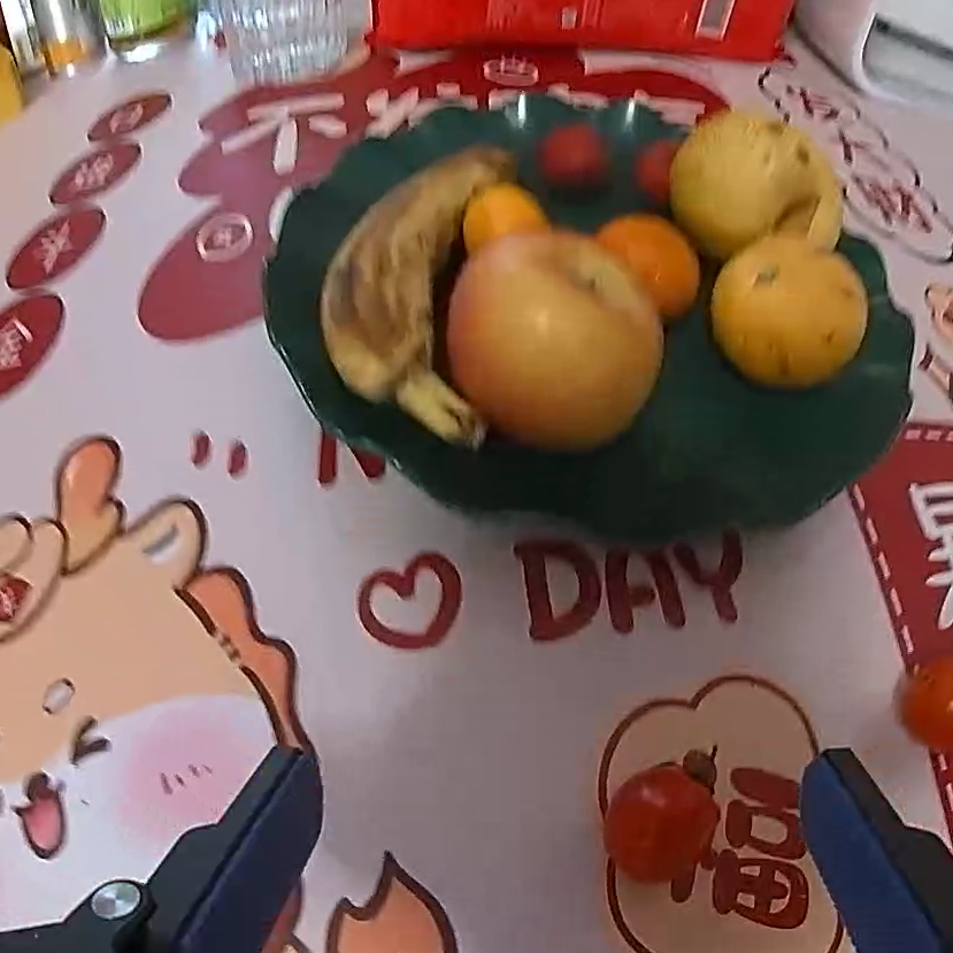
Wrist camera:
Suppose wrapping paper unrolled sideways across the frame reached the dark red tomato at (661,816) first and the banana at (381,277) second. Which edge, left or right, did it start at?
right
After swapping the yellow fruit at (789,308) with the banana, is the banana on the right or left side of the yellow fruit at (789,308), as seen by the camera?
right
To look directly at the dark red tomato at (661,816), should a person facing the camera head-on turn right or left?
left
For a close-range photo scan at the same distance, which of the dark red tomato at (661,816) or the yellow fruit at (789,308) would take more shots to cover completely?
the yellow fruit
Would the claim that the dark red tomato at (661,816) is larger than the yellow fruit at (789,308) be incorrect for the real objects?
yes
